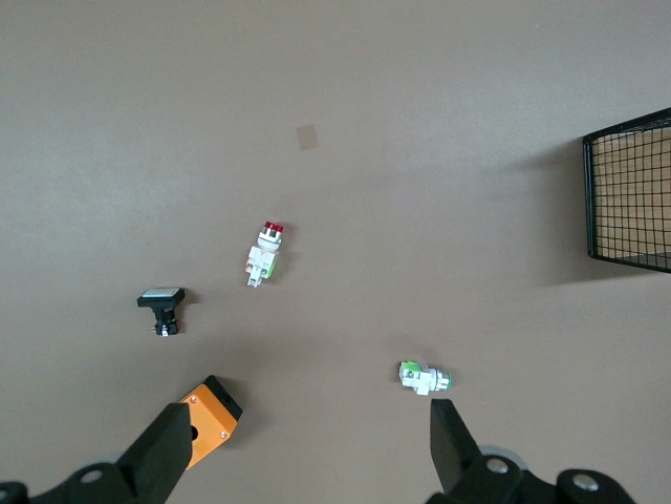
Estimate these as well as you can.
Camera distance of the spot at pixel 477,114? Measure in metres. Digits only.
0.51
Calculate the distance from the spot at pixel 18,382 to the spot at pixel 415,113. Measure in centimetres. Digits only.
66
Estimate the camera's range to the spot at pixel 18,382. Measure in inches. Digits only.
23
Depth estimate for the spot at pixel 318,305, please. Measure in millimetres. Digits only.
549
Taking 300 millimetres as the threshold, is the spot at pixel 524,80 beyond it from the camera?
yes
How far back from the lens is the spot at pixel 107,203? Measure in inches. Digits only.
21
